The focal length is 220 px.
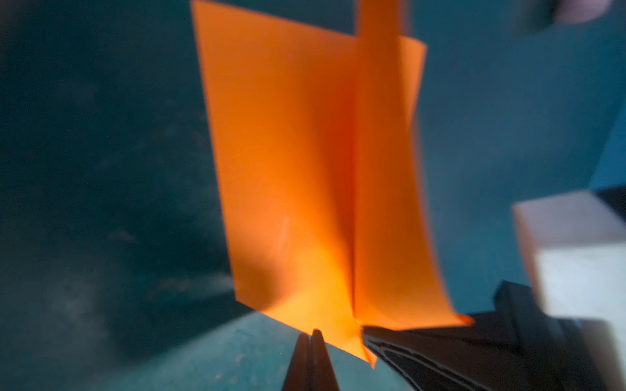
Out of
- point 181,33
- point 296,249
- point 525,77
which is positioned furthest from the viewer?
point 525,77

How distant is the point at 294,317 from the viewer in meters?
0.119

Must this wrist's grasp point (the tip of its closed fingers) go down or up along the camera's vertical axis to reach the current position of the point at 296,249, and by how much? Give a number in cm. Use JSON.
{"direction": "up", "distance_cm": 3.3}

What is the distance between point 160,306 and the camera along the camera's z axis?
0.084m

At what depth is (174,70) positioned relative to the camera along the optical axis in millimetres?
65

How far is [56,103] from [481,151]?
8.68 inches

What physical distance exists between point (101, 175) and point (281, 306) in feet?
0.287

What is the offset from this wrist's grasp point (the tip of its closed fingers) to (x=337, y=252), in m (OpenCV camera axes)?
(0.016, -0.029, 0.026)

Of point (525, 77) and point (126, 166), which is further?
point (525, 77)

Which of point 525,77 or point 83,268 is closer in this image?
point 83,268

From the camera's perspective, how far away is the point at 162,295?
8.2 cm

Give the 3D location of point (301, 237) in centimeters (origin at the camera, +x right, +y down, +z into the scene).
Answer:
(-0.4, 1.2, 10.6)

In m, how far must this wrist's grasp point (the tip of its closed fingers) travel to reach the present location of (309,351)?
0.015

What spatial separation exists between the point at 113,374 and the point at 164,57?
0.348 feet

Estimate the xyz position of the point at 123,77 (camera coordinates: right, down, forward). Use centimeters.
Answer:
(-5.2, -3.5, 6.1)

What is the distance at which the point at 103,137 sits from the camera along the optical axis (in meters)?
0.062

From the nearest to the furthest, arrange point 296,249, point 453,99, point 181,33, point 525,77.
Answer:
point 181,33, point 296,249, point 453,99, point 525,77

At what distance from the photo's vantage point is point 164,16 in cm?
6.1

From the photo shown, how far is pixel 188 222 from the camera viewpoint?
8.0cm

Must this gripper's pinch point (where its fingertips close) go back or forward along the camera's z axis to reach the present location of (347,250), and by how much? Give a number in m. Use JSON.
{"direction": "forward", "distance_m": 0.029}

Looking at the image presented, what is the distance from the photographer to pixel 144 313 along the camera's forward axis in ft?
0.267

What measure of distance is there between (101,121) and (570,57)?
324 millimetres

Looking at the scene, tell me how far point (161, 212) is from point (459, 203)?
0.629 ft

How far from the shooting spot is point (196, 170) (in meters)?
0.076

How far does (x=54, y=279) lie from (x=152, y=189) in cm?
3.7

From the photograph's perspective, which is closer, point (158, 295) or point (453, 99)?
point (158, 295)

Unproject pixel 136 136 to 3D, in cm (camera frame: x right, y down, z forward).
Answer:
(-5.2, -2.1, 6.6)
